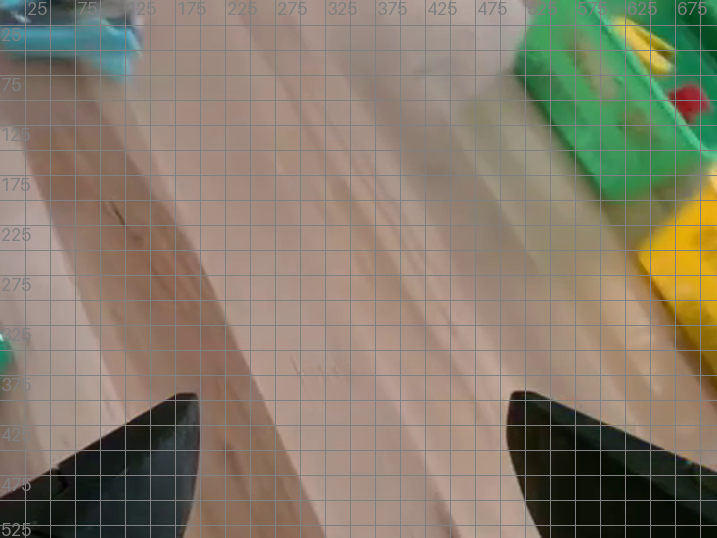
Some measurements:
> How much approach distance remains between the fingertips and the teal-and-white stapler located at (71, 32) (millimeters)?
144
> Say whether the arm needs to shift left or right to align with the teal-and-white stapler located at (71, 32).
left
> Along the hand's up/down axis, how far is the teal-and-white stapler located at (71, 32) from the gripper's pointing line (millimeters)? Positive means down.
-82
